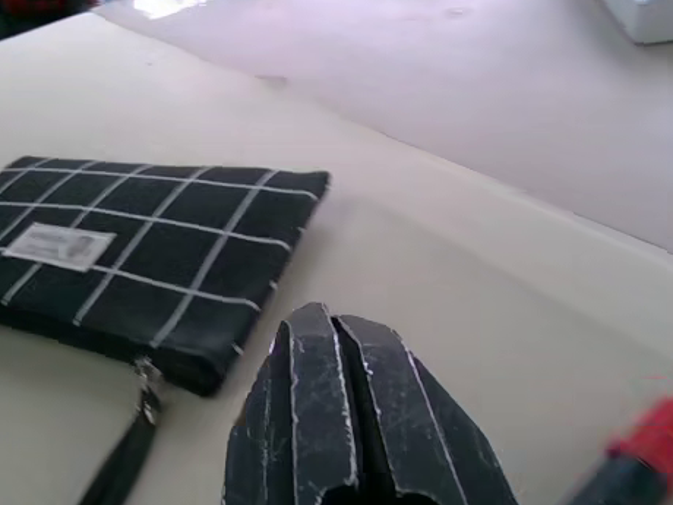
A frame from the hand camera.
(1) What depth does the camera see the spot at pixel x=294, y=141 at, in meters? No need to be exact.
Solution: 0.34 meters.
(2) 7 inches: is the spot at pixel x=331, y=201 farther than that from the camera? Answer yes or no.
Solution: Yes.
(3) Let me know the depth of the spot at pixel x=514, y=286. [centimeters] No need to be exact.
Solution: 23 centimeters.
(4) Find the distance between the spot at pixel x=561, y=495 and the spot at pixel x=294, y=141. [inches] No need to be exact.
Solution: 9 inches.
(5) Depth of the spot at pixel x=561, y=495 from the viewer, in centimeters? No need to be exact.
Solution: 16 centimeters.
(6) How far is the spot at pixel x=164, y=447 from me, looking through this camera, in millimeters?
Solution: 190 millimeters.
